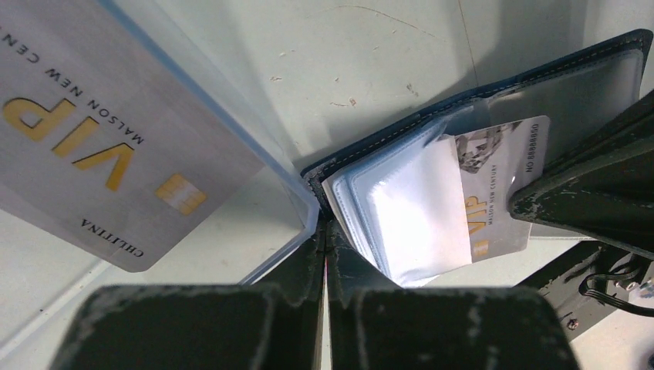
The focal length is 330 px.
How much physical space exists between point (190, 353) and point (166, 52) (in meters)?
0.096

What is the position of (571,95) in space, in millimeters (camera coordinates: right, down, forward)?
(108, -40, 147)

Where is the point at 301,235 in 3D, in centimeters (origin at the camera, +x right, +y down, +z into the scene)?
(-1.2, 2.3, 15.1)

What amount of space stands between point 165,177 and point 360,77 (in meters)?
0.078

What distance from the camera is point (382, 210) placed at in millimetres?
148

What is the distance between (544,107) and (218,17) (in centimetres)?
14.1

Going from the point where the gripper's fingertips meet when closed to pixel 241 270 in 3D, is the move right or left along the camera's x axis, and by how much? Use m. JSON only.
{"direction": "left", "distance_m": 0.038}

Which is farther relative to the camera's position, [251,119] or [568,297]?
[568,297]

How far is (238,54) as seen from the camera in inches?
4.23

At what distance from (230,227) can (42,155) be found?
0.072 meters

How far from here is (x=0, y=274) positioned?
113 mm

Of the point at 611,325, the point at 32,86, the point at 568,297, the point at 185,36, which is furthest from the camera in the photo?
the point at 611,325

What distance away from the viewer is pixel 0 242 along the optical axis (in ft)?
0.355

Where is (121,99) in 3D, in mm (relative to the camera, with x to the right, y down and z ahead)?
(-46, -19, 73)

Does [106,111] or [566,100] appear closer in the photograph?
[106,111]

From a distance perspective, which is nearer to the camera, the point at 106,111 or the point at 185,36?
the point at 106,111

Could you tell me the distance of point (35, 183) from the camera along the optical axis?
75mm

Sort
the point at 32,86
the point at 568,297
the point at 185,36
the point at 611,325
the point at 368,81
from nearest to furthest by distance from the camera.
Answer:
1. the point at 32,86
2. the point at 185,36
3. the point at 368,81
4. the point at 568,297
5. the point at 611,325

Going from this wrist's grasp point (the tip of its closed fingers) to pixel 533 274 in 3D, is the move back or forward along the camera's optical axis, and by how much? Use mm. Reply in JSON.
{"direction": "forward", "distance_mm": 93}

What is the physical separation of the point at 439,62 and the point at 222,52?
3.30 inches

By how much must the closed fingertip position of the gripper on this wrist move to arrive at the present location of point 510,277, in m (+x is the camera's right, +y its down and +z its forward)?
(0.129, 0.046, 0.083)

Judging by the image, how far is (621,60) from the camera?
14.1cm

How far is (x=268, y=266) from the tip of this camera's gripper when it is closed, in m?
0.032

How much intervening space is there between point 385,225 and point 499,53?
0.090 metres

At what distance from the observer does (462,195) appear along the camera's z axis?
15.8 cm

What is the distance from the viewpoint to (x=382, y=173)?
139mm

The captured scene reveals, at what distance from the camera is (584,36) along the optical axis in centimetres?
15.3
